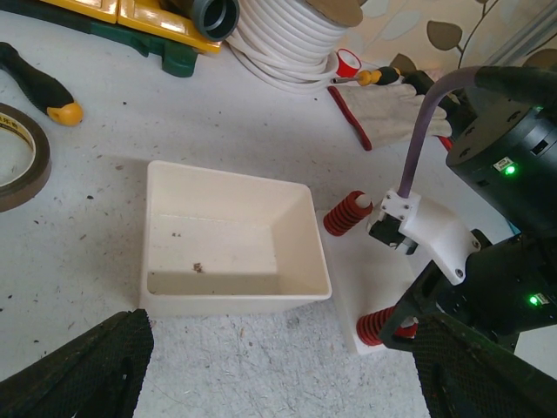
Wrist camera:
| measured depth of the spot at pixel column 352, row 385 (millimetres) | 322 |
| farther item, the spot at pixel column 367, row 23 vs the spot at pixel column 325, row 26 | spot at pixel column 367, row 23 |
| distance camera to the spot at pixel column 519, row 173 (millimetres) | 168 |
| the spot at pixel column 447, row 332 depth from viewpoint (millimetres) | 77 |
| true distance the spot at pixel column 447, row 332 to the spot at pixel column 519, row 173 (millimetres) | 131 |
